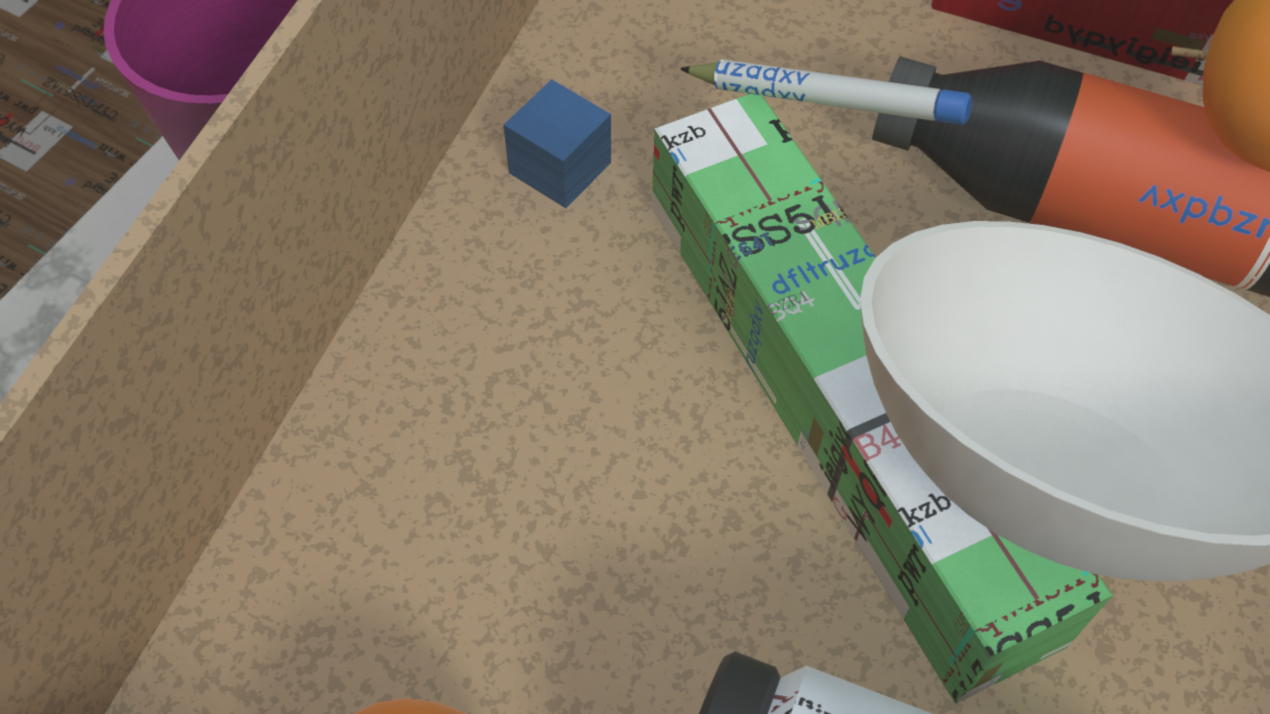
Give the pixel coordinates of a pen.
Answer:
(836,90)

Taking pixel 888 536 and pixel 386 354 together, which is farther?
pixel 386 354

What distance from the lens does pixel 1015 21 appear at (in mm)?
514

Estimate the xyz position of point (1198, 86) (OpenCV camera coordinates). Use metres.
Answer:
(0.213, -0.102, 0.506)

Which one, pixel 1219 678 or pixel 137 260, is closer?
pixel 137 260

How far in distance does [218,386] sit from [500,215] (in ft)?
0.426

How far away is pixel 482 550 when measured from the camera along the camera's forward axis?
406mm

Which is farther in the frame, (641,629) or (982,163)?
(982,163)

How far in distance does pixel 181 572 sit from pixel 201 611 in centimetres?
1.3

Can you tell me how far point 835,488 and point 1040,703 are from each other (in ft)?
0.277

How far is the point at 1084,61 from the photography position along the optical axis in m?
0.512

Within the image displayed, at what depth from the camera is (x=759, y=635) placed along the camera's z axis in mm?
393

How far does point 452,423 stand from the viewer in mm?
429

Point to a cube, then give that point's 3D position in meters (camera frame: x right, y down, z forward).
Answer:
(558, 143), at (-0.026, -0.073, 0.455)

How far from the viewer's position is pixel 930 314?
37.9 cm

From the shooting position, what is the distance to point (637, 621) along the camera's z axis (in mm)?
395

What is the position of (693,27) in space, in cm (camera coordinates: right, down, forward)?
(2.3, -12.8, 52.0)

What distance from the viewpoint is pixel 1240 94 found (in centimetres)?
38.5
